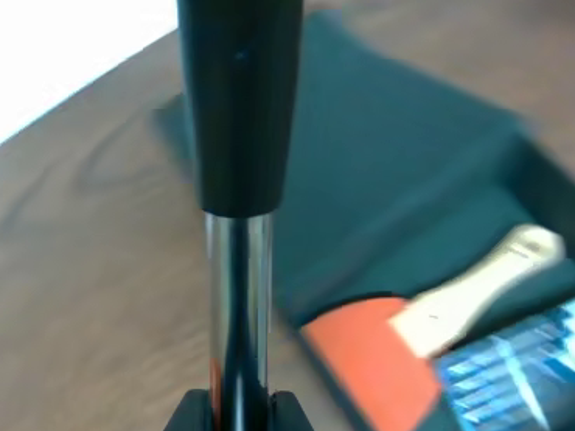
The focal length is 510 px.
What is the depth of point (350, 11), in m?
0.480
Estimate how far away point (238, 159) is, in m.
0.067
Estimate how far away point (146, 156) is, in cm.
47.3
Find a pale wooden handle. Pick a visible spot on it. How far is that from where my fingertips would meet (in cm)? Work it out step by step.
Where the fingertips would meet: pixel (240, 418), depth ≈ 9.5 cm
Pale wooden handle: pixel (437, 318), depth ≈ 35.1 cm
Ahead = object depth - fingertip depth = 35.1 - 9.5 = 25.6 cm
Right of the fingertips ≈ 13.4 cm
Down from the fingertips ≈ 2.1 cm
Straight-line distance = √(ahead² + right² + down²) = √(25.6² + 13.4² + 2.1²) = 29.0 cm
